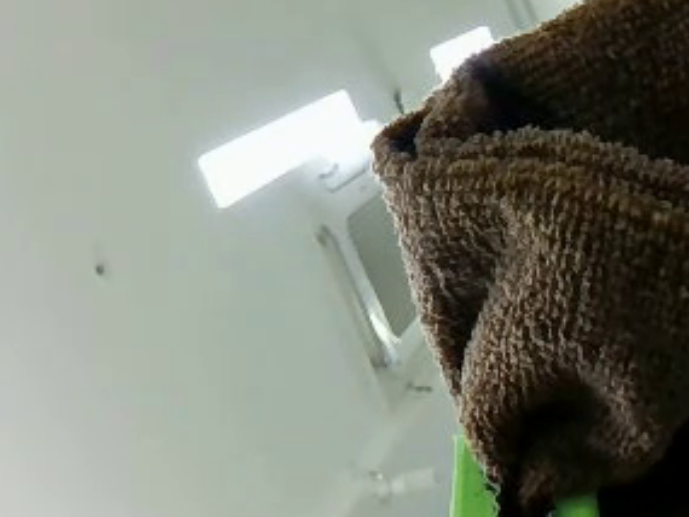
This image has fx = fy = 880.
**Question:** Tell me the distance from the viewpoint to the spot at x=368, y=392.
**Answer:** about 3039 mm

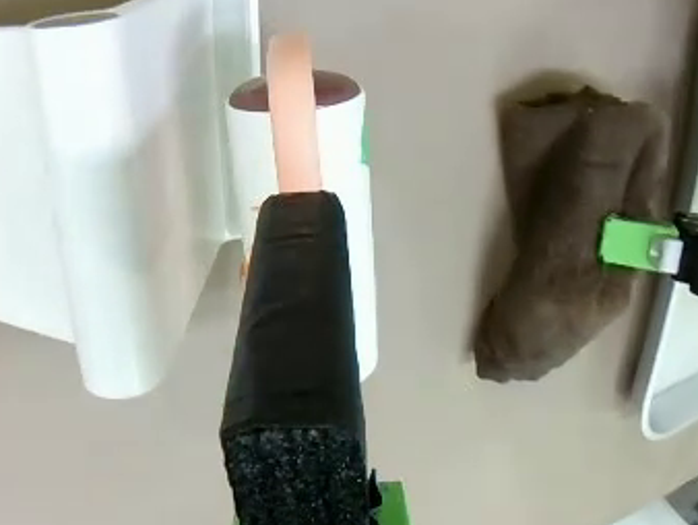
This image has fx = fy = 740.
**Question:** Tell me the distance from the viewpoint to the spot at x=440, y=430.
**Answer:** about 446 mm

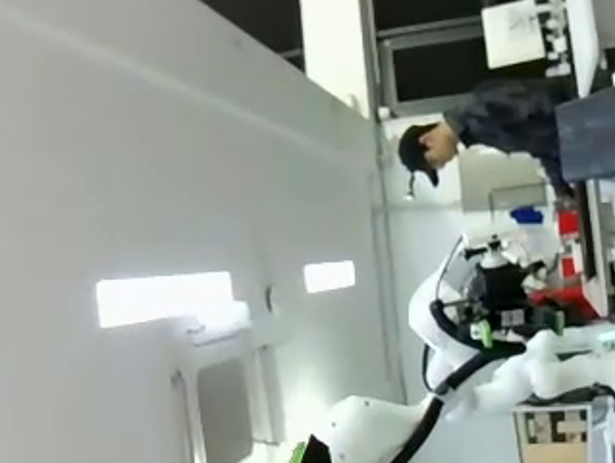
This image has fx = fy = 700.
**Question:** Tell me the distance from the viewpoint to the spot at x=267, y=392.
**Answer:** about 3680 mm

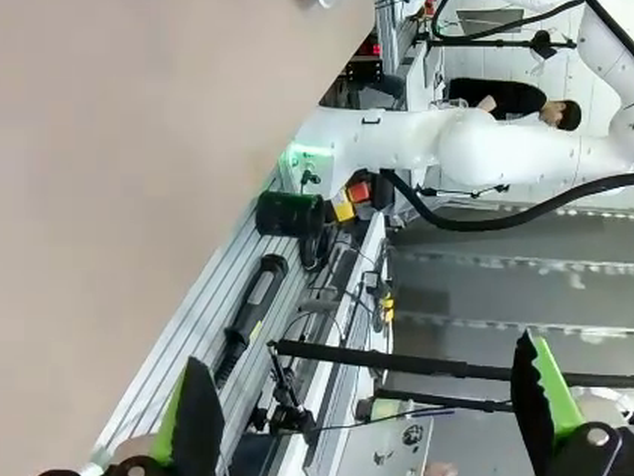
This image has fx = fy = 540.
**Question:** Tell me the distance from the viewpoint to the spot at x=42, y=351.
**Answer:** about 307 mm

